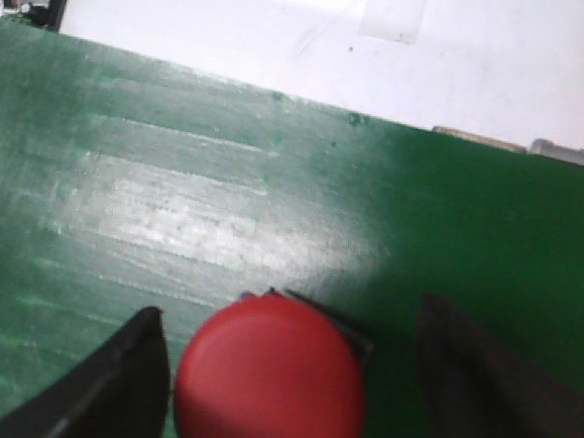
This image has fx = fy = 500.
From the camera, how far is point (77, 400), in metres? 0.076 metres.
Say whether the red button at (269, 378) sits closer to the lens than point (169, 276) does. Yes.
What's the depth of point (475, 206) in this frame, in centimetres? 17.1 centimetres.
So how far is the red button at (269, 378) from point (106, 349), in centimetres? 3.1 centimetres.
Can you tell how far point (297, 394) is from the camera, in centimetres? 9.4 centimetres.
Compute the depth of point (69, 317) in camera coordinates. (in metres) 0.183 metres.
